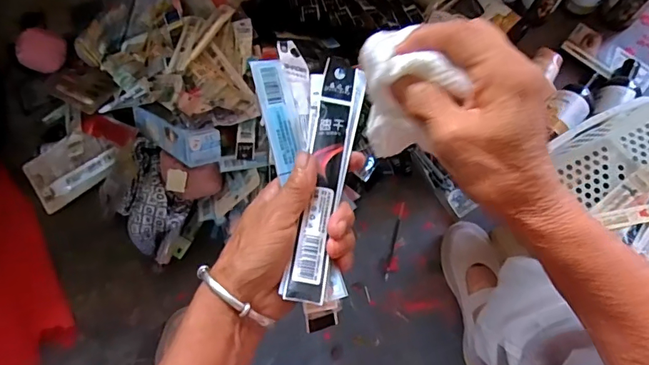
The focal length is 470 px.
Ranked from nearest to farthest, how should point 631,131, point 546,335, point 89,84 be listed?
point 546,335 → point 631,131 → point 89,84

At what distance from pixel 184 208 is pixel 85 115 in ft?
0.915

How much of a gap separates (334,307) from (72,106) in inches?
27.66

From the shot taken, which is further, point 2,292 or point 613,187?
point 2,292

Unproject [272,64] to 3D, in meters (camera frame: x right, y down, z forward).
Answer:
(-0.038, -0.086, 0.341)

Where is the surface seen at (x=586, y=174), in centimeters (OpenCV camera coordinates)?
(36.7, -1.1, 65.4)

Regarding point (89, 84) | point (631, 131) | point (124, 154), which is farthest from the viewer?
point (89, 84)

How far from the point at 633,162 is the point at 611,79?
0.231 meters

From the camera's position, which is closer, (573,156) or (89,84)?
(573,156)

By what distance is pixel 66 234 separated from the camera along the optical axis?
2.612 feet

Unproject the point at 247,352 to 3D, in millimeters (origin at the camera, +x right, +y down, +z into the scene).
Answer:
(-49, 107, 293)

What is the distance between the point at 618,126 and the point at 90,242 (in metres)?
0.832

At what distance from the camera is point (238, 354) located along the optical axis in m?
0.288

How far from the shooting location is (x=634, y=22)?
2.797 ft

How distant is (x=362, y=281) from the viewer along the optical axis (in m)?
0.746

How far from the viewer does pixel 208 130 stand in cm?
63.2

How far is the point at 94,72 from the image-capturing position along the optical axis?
858 millimetres

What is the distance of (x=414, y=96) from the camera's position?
267mm

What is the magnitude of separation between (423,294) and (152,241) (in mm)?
436

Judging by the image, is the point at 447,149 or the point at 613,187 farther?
the point at 613,187

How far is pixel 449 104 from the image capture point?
0.257 meters

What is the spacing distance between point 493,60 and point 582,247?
108 mm

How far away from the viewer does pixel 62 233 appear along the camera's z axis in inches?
31.33
